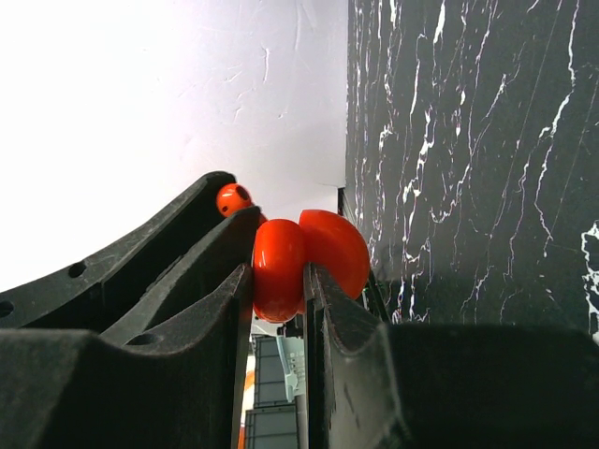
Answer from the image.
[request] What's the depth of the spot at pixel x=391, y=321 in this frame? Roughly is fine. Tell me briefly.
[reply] Seen from the camera, the spot at pixel x=391, y=321 lies at a depth of 0.48 metres.
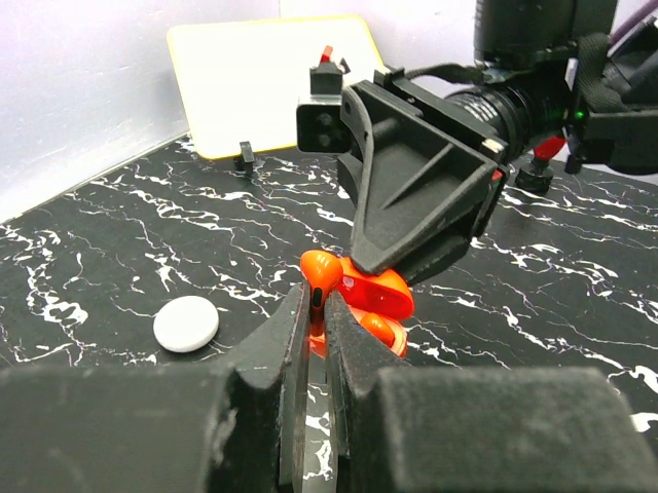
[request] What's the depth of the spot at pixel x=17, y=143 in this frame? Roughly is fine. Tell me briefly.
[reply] Seen from the camera, the spot at pixel x=17, y=143 lies at a depth of 0.45 metres.
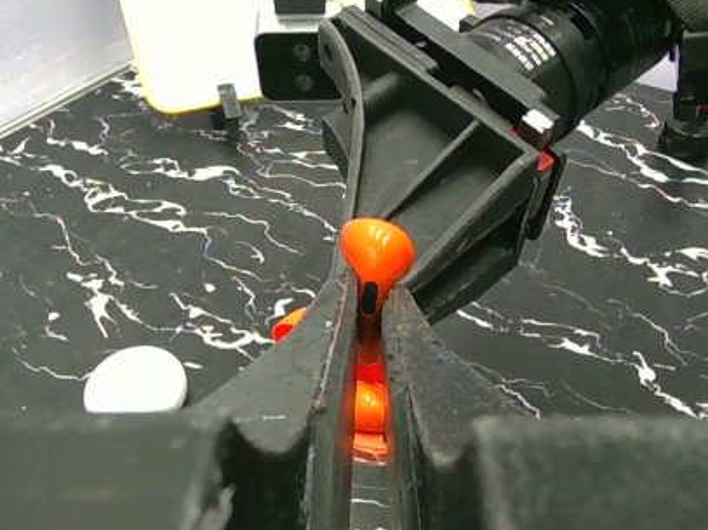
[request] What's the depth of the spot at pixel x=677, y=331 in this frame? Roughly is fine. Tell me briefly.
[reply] Seen from the camera, the spot at pixel x=677, y=331 lies at a depth of 0.39 metres.
